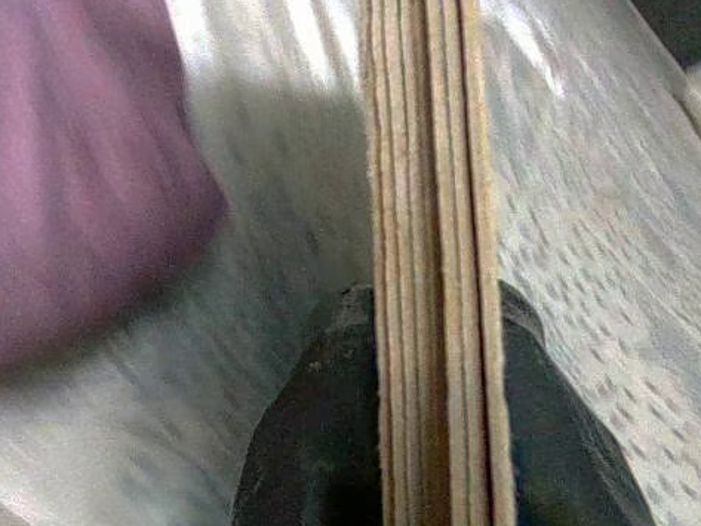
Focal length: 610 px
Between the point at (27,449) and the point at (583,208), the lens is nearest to the point at (27,449).
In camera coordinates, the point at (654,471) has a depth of 228 mm.
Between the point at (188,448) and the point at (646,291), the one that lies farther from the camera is the point at (646,291).
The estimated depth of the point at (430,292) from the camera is 62 mm.
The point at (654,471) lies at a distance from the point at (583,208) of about 157 mm.
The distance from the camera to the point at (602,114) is 474 mm.
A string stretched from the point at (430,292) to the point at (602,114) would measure 469 mm.
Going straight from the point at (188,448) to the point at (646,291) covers 284 mm.
